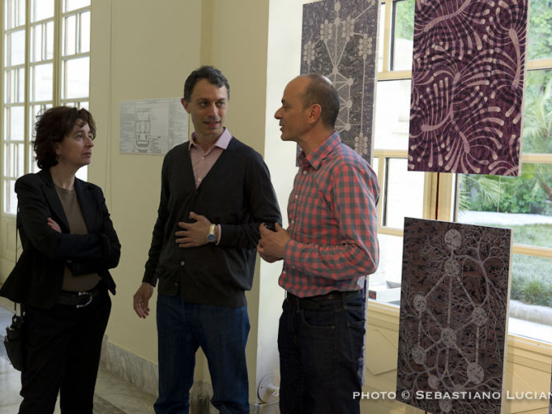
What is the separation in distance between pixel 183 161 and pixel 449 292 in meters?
1.27

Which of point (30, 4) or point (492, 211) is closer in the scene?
point (492, 211)

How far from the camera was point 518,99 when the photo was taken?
2306mm

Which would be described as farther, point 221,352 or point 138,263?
point 138,263

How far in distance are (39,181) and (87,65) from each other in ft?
11.7

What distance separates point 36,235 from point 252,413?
1.69 meters

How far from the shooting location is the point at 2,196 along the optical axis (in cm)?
760

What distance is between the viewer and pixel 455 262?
2.54 m

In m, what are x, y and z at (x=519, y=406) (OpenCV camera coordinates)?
(1.06, 0.87, 2.71)

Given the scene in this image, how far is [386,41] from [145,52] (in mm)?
1815

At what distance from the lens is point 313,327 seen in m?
2.16

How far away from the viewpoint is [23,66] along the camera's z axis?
23.5ft

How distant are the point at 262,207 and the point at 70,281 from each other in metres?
0.89

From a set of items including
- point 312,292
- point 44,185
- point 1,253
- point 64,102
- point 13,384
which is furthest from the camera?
point 1,253

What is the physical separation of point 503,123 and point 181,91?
7.19ft

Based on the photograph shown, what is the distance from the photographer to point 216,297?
8.60 feet

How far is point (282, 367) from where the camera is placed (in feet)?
7.69

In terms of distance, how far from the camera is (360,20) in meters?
2.84

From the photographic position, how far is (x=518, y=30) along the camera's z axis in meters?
2.29

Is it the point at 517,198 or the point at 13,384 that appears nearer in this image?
the point at 517,198

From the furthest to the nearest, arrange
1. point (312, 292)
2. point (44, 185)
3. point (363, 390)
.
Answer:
point (363, 390) → point (44, 185) → point (312, 292)

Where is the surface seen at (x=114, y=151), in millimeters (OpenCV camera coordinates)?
(-1195, -408, 4543)

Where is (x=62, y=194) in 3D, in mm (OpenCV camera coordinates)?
(-946, -54, 2706)
